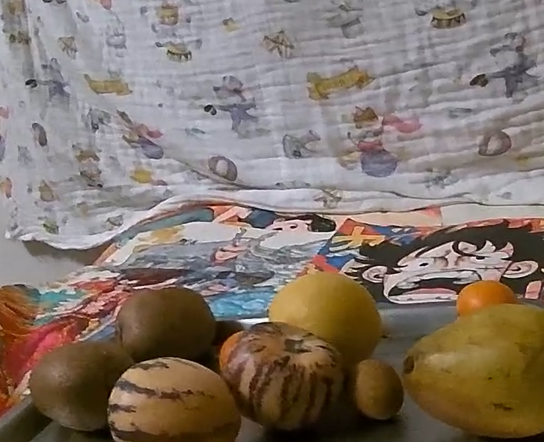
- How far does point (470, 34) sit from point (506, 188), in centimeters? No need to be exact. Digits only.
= 17
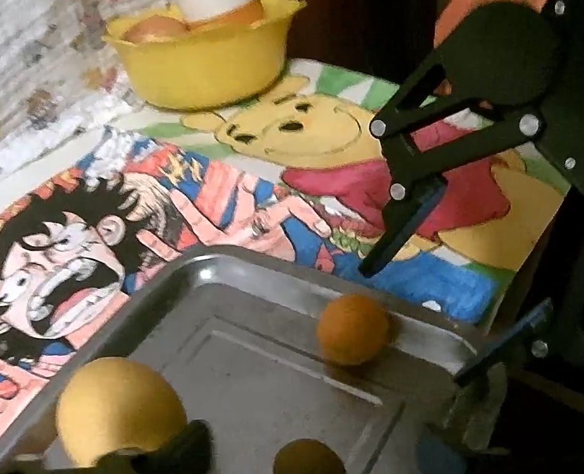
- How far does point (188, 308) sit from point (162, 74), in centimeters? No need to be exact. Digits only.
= 28
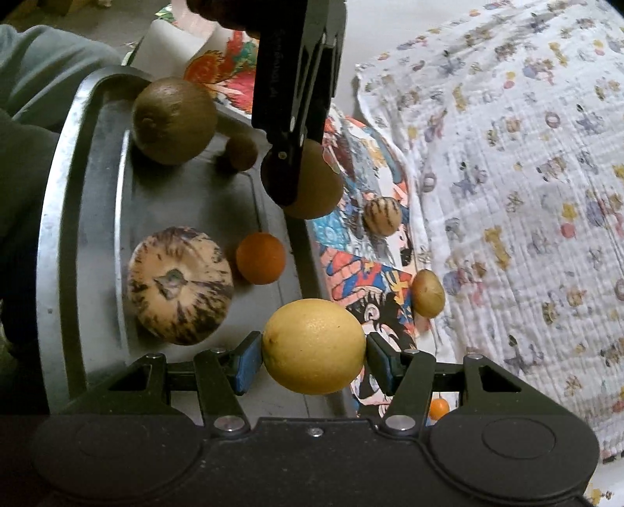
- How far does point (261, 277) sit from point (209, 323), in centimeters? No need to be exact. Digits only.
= 7
